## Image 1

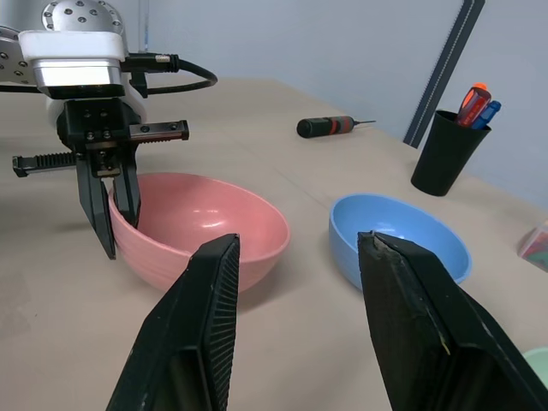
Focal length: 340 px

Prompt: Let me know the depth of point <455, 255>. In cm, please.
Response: 30.9 cm.

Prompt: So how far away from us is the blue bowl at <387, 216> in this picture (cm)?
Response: 35.9 cm.

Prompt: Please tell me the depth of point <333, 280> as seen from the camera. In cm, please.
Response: 31.2 cm.

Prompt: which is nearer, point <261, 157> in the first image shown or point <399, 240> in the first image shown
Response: Point <399, 240> in the first image shown.

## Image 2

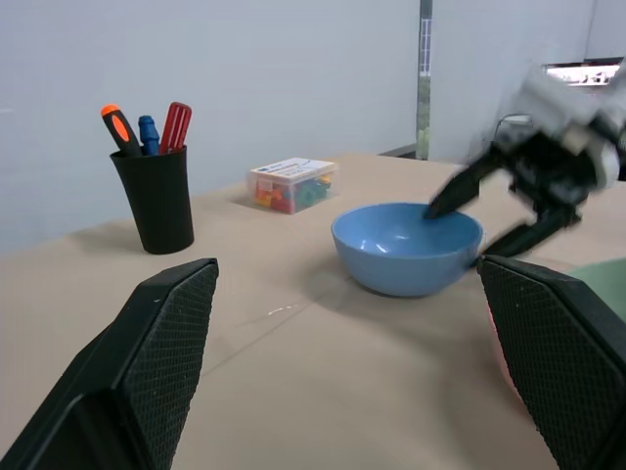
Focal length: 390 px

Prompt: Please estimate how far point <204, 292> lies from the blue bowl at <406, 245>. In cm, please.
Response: 33.8 cm.

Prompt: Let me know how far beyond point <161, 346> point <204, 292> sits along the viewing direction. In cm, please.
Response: 2.5 cm.

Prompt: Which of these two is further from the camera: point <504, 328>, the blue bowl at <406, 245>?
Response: The blue bowl at <406, 245>.

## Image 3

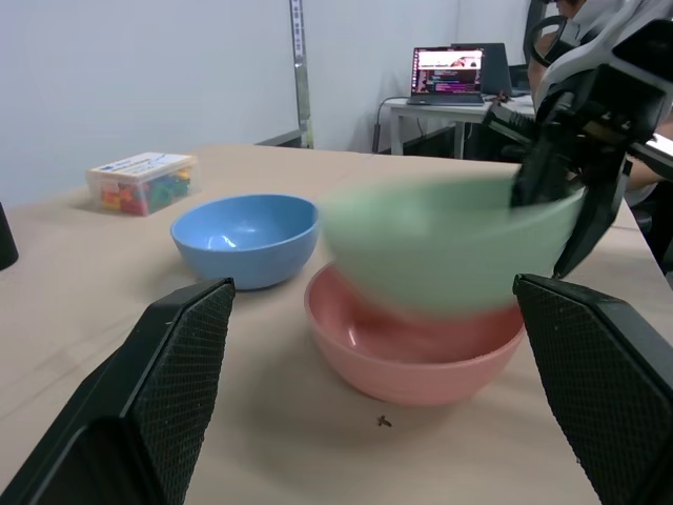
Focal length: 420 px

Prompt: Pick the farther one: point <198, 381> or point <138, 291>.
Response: Point <138, 291>.

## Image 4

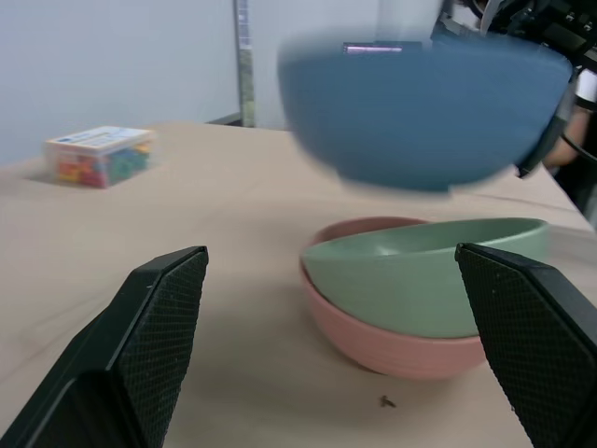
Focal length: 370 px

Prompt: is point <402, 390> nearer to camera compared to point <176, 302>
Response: No.

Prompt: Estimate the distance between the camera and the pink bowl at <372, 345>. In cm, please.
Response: 18.4 cm.

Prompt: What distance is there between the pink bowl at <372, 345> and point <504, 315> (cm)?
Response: 11.3 cm.

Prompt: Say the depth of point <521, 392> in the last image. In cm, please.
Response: 7.3 cm.

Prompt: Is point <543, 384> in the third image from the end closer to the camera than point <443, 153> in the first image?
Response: Yes.

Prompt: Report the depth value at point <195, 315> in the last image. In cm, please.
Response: 9.2 cm.

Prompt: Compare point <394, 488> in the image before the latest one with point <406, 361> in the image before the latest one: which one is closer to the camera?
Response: Point <394, 488> in the image before the latest one.

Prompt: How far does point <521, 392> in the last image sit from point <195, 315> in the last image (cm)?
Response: 7.4 cm.

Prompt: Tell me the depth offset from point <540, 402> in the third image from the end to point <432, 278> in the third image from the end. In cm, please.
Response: 24.2 cm.

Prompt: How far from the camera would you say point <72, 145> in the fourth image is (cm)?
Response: 49.9 cm.

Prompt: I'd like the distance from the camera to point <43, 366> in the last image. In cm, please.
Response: 22.8 cm.

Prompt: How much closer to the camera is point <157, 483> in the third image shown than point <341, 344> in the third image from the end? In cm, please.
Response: 23.0 cm.

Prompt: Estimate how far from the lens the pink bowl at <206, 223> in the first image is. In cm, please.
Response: 32.1 cm.

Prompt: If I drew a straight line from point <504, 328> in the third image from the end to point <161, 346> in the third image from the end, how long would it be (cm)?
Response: 7.5 cm.

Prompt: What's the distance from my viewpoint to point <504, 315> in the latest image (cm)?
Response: 7.9 cm.

